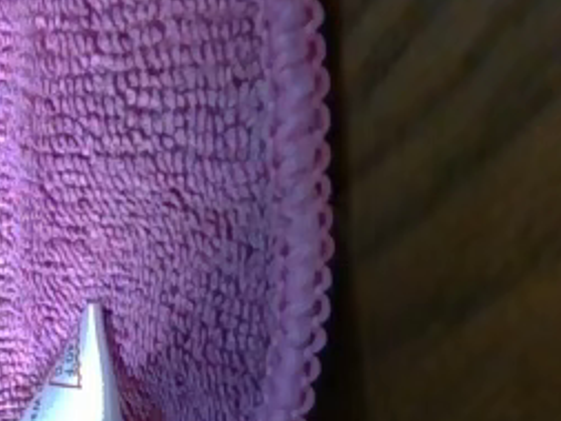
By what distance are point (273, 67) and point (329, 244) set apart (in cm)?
1.6

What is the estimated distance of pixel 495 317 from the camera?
0.191 ft

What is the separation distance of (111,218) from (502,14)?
0.045 metres

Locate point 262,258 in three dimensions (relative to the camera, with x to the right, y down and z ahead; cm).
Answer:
(-0.2, 0.5, 7.0)

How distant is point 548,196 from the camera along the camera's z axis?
0.053 metres

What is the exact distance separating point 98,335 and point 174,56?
0.036 metres

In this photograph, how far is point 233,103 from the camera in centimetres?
6.7

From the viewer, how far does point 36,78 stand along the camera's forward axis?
80 millimetres

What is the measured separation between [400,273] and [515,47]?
2.0cm

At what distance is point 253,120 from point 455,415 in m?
0.030

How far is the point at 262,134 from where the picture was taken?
0.215 ft

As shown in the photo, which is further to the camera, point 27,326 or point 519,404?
point 27,326

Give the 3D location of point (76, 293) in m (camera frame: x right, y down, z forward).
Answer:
(-0.025, 0.010, 0.087)

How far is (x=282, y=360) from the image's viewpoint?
7.0cm

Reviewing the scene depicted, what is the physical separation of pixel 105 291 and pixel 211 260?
0.018 metres

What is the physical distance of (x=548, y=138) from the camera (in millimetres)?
52

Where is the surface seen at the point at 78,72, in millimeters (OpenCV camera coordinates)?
(-22, -15, 75)

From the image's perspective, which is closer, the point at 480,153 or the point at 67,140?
the point at 480,153

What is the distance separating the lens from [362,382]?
0.068 metres

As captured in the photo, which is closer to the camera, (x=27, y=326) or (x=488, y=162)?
(x=488, y=162)

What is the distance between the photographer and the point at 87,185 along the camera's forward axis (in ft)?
0.262
